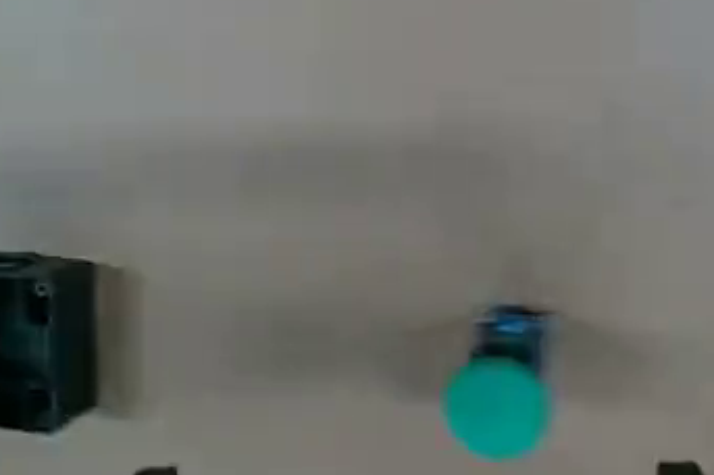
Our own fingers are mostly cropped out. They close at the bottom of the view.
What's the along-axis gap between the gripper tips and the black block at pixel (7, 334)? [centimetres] 21.1
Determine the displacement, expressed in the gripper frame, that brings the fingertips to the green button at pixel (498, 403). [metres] right 0.018, down 0.039, forward 0.133
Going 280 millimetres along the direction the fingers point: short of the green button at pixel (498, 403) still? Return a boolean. False
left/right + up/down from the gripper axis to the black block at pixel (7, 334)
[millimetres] left 207, down 38
